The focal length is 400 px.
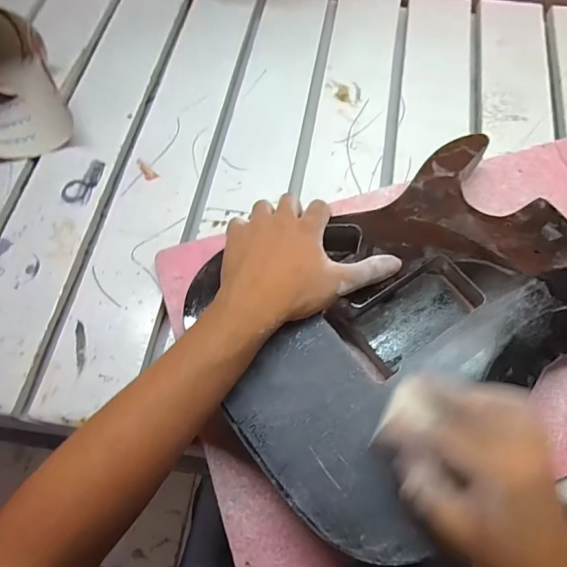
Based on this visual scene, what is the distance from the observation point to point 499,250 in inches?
14.53

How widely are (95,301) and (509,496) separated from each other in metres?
0.399

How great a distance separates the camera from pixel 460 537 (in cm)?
22.1

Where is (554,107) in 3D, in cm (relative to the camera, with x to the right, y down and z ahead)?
(34.7, -21.8, 53.9)

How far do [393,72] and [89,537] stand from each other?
0.620 metres

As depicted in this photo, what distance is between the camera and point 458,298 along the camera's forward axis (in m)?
0.373

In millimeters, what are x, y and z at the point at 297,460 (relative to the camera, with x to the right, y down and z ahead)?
(10, 136, 285)

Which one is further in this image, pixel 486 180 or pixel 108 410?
pixel 486 180

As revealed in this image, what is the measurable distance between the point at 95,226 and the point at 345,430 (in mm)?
354

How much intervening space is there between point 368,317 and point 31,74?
0.498 metres

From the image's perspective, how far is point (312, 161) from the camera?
1.662ft

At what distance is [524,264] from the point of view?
1.186 ft

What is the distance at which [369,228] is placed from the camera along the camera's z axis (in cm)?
39.0

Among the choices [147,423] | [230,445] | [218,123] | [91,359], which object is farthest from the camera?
[218,123]

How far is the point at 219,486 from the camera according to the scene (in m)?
0.315

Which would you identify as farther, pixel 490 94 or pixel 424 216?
pixel 490 94

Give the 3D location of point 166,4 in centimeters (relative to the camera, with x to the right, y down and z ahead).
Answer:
(-16.3, -38.4, 64.9)

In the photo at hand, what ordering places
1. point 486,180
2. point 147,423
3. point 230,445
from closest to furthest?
1. point 147,423
2. point 230,445
3. point 486,180

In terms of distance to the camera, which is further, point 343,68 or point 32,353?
point 343,68

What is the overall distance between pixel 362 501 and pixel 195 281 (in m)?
0.231

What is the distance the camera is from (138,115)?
549 mm

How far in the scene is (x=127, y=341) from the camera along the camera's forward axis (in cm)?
39.8

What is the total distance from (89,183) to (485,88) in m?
0.508
